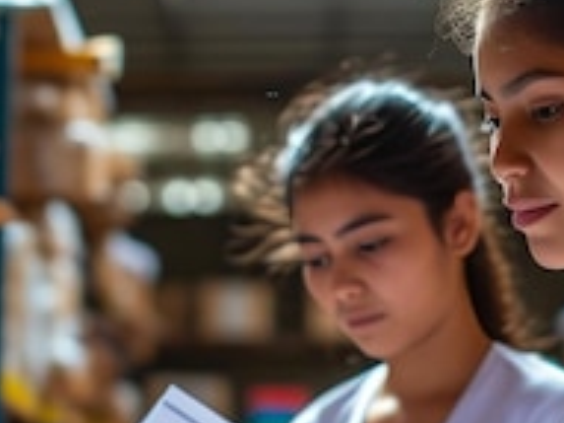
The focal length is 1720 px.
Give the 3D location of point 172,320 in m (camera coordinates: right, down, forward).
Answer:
(-0.62, 0.62, 9.69)

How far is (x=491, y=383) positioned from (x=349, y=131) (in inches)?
13.9

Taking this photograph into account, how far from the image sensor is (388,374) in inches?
82.9

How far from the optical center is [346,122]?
6.95 ft

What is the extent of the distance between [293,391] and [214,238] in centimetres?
148

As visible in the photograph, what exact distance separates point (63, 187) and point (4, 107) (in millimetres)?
1228

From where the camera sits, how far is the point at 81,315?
19.6 feet

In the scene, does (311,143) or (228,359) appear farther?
(228,359)

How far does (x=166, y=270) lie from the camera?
11400 mm

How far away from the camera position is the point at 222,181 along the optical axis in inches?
458

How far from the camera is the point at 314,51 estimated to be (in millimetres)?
9458

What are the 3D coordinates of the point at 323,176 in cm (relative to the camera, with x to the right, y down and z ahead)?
(5, -4, 208)

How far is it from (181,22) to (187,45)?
16.8 inches

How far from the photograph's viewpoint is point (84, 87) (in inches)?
193

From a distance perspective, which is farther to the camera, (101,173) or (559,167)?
(101,173)

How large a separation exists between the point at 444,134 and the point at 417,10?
6663 mm

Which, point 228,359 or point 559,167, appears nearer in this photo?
point 559,167

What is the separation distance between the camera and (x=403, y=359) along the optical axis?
2062 millimetres

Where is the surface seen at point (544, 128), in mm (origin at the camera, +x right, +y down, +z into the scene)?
(193, -61, 1285)

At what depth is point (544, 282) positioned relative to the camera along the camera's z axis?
35.7ft

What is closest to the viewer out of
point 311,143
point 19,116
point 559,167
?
point 559,167

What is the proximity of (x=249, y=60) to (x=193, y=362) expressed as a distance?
1.80 metres

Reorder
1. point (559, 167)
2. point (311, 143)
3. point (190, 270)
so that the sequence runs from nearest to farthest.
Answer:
point (559, 167) < point (311, 143) < point (190, 270)
